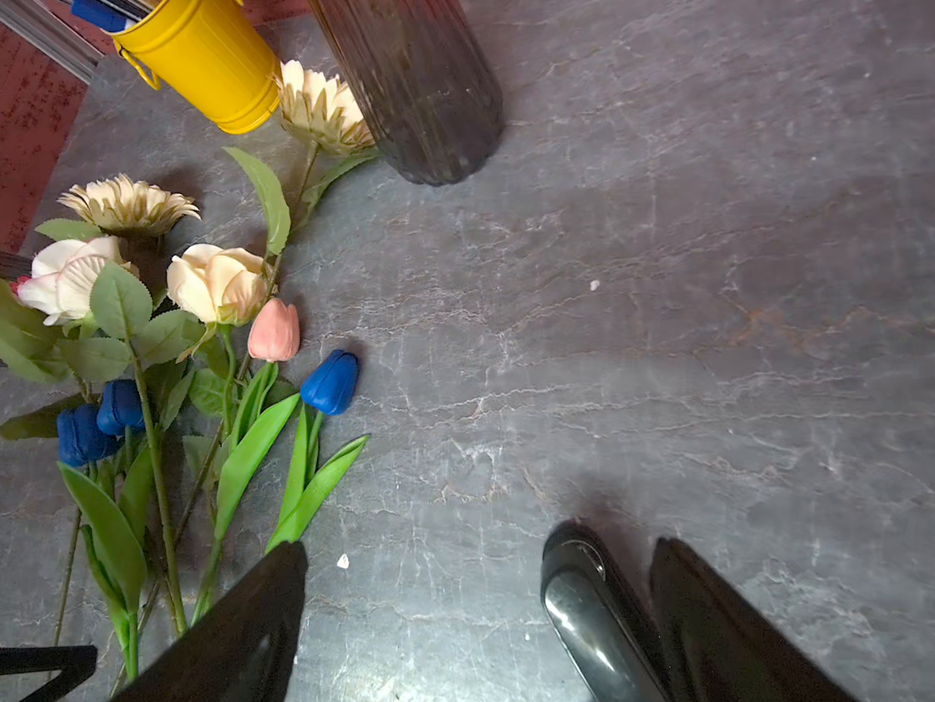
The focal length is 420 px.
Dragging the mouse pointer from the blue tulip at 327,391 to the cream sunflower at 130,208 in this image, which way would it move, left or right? left
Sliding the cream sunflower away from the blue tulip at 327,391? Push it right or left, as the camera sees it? left
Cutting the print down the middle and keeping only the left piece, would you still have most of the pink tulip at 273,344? yes
